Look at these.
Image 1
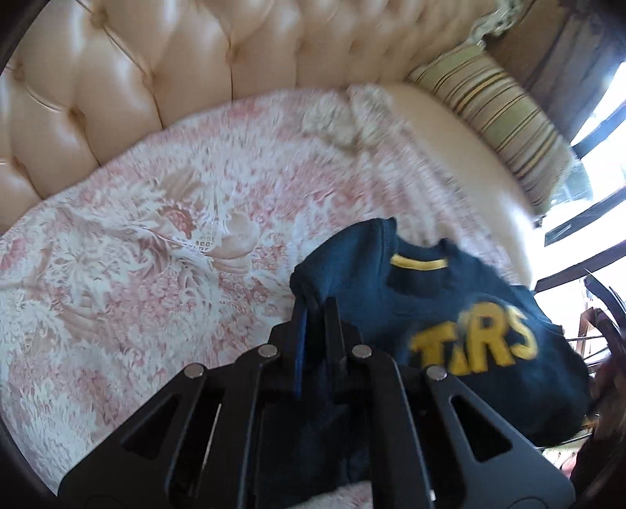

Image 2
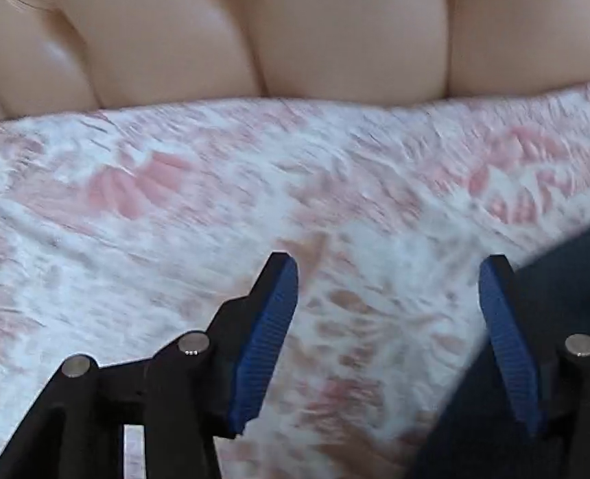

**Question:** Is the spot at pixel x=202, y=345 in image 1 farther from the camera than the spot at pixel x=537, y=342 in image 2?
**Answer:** Yes

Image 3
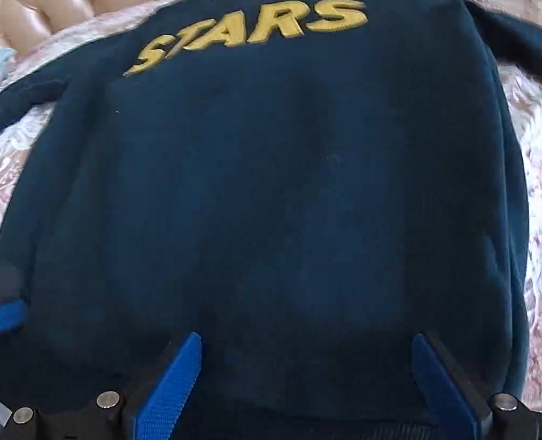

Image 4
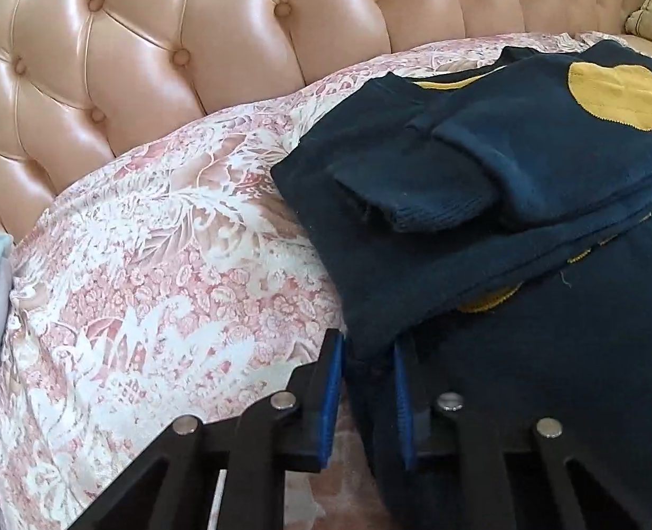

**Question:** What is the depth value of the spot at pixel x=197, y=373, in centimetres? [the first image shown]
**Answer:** Around 6.7cm

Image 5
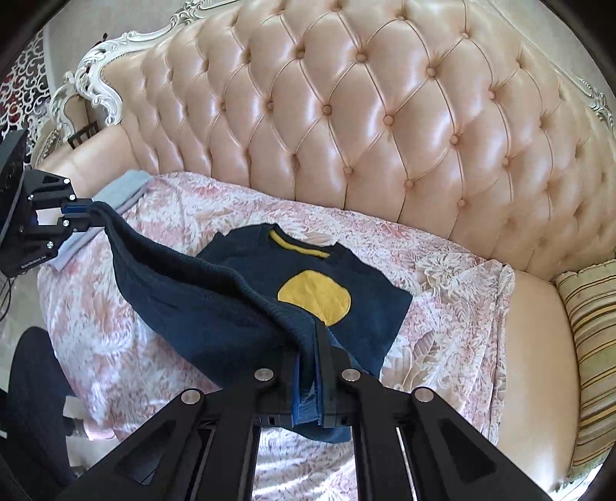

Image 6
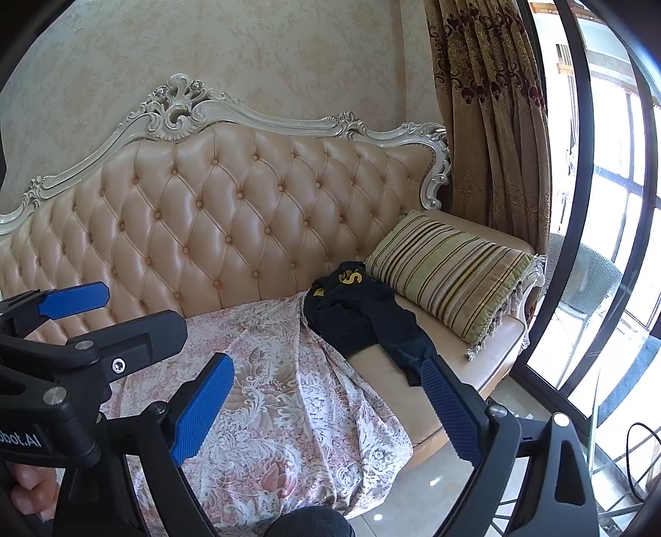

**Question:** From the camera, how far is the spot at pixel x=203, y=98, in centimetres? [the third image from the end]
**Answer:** Around 34.4cm

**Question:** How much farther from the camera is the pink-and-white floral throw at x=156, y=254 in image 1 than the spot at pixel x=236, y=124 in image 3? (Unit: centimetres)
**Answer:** 3.2cm

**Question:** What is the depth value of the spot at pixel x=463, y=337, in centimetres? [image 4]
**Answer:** Around 12.6cm

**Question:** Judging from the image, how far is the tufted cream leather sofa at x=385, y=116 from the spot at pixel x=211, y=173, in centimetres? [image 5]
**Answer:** Around 50.8cm

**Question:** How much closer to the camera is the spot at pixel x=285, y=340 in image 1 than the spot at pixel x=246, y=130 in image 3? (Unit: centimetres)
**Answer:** 6.9cm

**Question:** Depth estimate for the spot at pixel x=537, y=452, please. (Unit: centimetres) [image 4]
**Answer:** Around 5.5cm

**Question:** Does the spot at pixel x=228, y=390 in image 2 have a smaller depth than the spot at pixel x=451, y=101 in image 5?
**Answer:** Yes

